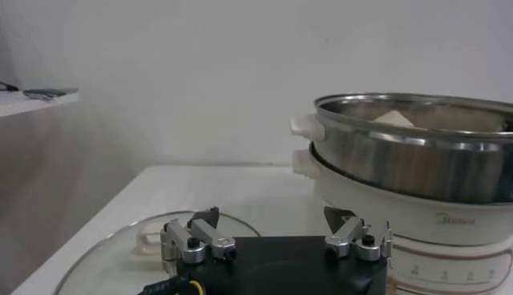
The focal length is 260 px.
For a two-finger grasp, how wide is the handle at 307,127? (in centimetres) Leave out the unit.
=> 4.6
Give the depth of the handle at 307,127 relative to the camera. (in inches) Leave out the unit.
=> 14.3
